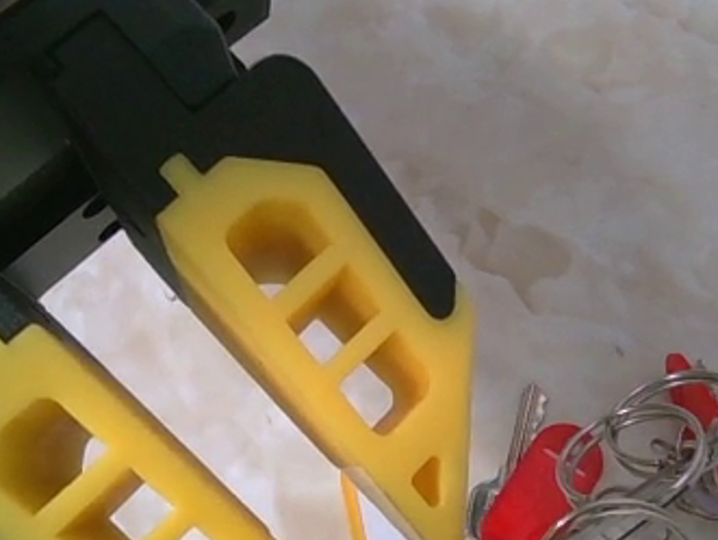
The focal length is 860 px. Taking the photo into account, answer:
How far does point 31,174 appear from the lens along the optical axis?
121mm

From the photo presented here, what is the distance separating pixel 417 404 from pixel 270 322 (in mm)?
23

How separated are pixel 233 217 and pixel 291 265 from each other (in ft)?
0.071

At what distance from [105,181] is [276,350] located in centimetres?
3.4

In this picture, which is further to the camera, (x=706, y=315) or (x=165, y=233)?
(x=706, y=315)

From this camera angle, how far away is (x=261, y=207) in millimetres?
104

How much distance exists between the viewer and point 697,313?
0.888ft

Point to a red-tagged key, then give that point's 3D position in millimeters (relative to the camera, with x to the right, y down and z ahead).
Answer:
(534, 491), at (51, 64, 244)

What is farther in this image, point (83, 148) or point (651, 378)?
point (651, 378)

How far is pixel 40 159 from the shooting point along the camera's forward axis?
0.372ft

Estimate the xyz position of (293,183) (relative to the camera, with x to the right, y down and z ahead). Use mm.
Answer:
(-8, -10, 104)

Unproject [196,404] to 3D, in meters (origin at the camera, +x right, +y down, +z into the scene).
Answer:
(-0.056, 0.047, 0.298)

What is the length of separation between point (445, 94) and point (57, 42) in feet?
0.835

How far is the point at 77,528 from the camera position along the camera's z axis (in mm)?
99

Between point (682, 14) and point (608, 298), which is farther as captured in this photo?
point (682, 14)

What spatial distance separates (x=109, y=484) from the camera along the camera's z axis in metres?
0.097

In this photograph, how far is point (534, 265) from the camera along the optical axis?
0.293 m

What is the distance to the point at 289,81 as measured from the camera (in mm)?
104
